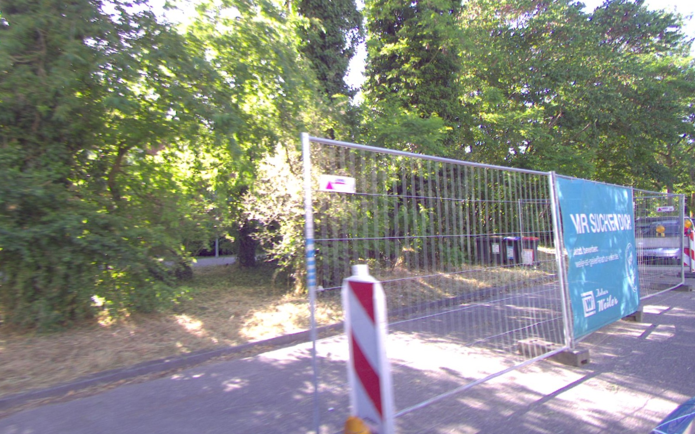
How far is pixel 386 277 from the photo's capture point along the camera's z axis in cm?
988

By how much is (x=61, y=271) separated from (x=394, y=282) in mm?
6378

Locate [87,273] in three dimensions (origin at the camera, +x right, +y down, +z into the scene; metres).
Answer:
(-3.34, 0.71, 5.46)

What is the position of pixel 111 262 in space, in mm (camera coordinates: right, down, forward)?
(-3007, 554, 5410)

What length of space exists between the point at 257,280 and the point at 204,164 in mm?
3486

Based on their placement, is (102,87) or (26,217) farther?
(26,217)

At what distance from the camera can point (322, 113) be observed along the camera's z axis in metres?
7.97

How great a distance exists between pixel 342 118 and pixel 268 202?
2.36 meters

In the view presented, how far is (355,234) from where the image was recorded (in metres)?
8.62

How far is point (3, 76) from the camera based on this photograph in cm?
475

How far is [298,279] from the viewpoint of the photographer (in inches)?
322

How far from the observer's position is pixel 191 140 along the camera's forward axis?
5940 millimetres

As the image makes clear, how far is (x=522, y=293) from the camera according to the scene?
9.62 metres

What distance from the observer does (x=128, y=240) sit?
5667 millimetres

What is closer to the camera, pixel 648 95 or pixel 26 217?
pixel 26 217

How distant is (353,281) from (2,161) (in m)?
6.54

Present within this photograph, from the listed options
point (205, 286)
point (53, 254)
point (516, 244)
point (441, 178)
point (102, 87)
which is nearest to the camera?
point (102, 87)

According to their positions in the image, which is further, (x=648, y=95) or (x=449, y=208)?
(x=648, y=95)

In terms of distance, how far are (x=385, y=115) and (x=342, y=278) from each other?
3344 millimetres

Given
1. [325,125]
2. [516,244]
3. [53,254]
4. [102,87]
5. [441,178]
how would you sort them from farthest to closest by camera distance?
1. [516,244]
2. [441,178]
3. [325,125]
4. [53,254]
5. [102,87]

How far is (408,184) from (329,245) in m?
6.34

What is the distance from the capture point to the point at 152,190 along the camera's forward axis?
6.06 metres

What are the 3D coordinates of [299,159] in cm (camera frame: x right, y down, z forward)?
(-91, -105, 828)
